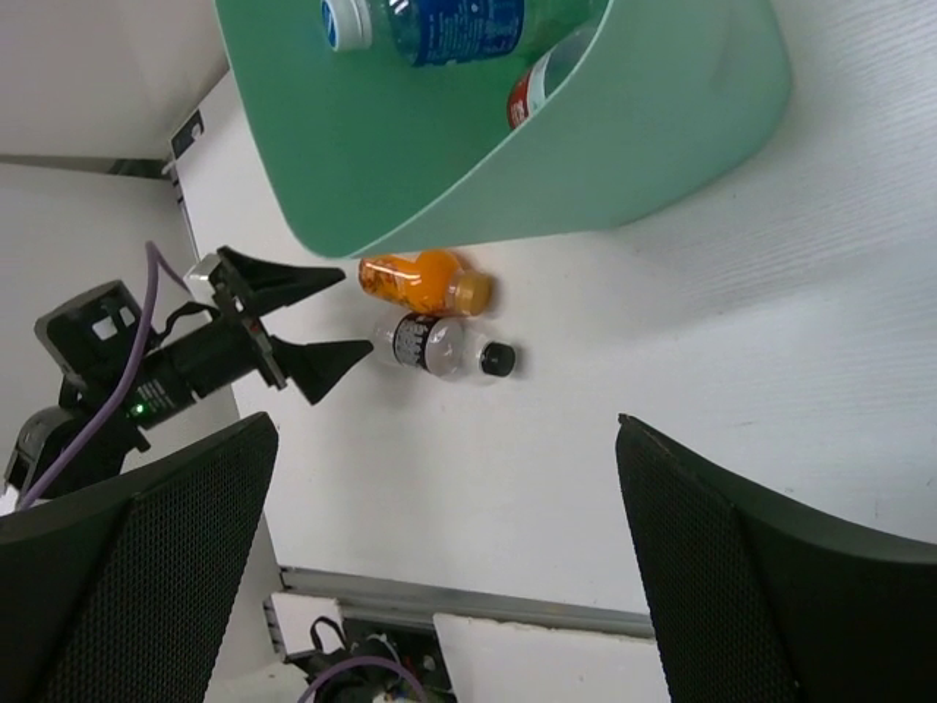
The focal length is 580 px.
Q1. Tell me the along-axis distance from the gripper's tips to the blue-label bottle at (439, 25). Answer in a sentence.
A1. In the gripper's forward direction, the gap from the tips to the blue-label bottle at (439, 25) measures 27.5 cm.

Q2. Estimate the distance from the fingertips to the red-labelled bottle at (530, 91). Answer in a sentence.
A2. Right now, the red-labelled bottle at (530, 91) is 27.3 cm from the gripper tips.

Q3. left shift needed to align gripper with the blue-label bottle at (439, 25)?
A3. yes

